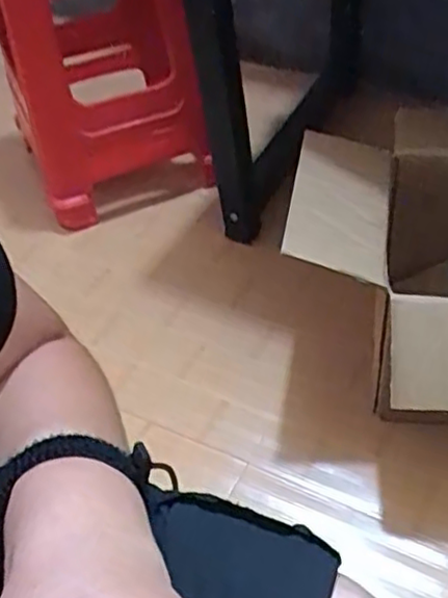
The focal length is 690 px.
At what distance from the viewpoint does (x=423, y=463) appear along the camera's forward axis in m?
0.940

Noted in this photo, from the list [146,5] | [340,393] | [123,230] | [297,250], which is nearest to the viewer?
[297,250]

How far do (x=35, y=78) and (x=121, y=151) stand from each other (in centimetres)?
19.6

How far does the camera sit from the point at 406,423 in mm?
975

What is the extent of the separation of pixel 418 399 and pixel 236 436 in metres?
0.331

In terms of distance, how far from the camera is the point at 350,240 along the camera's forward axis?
32.87 inches

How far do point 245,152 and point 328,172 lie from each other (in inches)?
15.89

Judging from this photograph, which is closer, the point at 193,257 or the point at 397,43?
the point at 397,43

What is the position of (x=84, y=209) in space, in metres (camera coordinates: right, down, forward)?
(-0.266, -0.170, 1.384)

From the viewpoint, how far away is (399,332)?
2.609 ft

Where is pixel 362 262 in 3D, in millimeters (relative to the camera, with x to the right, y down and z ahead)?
(164, -43, 813)

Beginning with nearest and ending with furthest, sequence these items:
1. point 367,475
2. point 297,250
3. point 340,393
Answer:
1. point 297,250
2. point 367,475
3. point 340,393

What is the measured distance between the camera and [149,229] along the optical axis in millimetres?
1351

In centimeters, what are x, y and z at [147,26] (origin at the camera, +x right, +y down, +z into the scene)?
(-13.1, -47.3, 126.4)

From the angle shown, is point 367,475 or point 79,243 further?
point 79,243

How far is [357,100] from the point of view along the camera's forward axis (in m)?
1.226

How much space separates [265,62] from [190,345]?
2.215 feet

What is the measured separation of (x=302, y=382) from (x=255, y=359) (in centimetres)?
8.9

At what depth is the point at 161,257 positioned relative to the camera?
52.85 inches

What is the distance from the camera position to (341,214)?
2.830ft

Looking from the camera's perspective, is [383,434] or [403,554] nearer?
[403,554]

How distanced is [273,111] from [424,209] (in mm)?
506

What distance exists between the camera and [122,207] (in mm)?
1378
